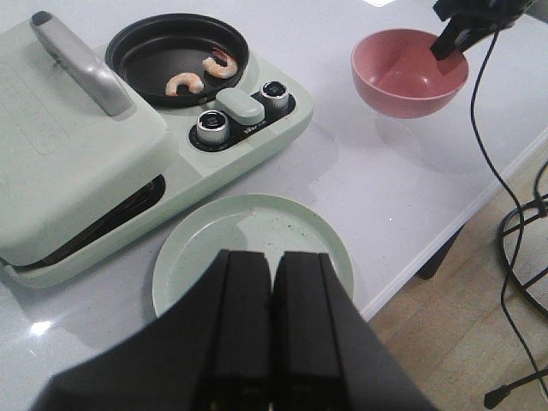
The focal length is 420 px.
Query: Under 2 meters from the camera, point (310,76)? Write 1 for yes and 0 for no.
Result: 1
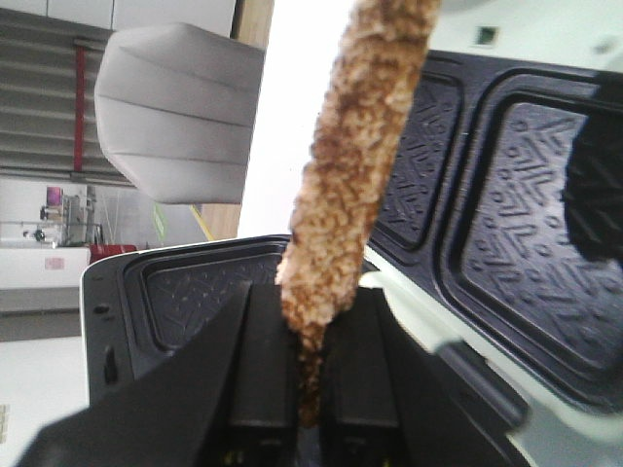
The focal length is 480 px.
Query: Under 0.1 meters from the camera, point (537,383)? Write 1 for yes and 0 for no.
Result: 0
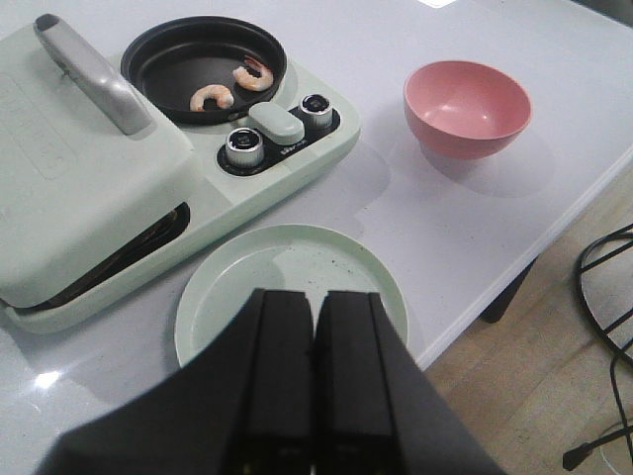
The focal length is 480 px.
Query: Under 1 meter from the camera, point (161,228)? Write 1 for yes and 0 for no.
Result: 1
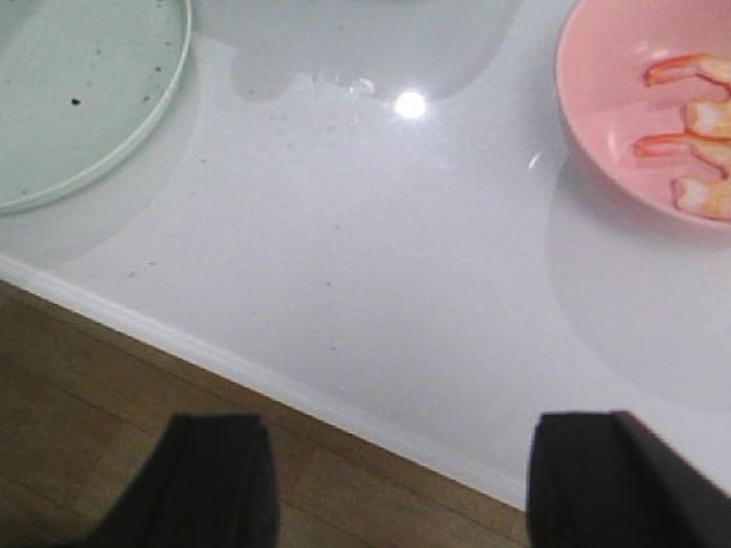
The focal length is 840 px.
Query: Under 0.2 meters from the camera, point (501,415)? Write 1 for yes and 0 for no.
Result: 0
